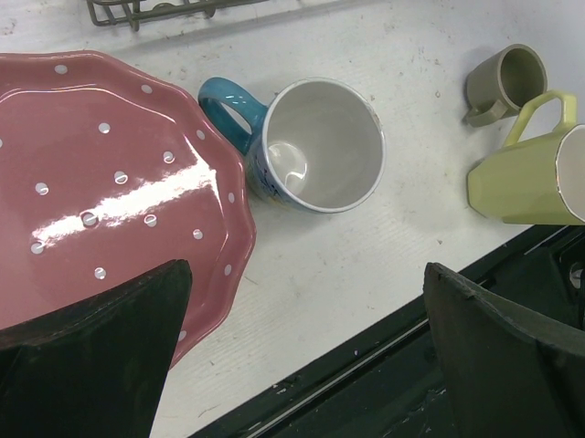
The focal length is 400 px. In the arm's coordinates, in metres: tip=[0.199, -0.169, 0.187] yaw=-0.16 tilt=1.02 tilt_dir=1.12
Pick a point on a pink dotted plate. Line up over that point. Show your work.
Pink dotted plate: at (70, 182)
Spot straight below the gripper: (240, 260)
Error right in the picture ~ -0.098 m
Error up in the picture ~ 0.046 m
Picture right, in the arm's axes = (cos(yaw), sin(yaw)) = (cos(-0.16), sin(-0.16)) = (0.987, -0.159)
Picture up, in the arm's axes = (-sin(yaw), cos(yaw)) = (0.159, 0.987)
Move = error right * picture right + error up * picture up = -0.098 * (0.987, -0.159) + 0.046 * (0.159, 0.987) = (-0.089, 0.061) m
Target = tip + move = (0.199, -0.169) + (-0.089, 0.061) = (0.110, -0.108) m
Length of the move = sqrt((-0.089)**2 + 0.061**2) = 0.108 m
Lined up to begin with (within 0.02 m)? 0.108 >= 0.02, so no
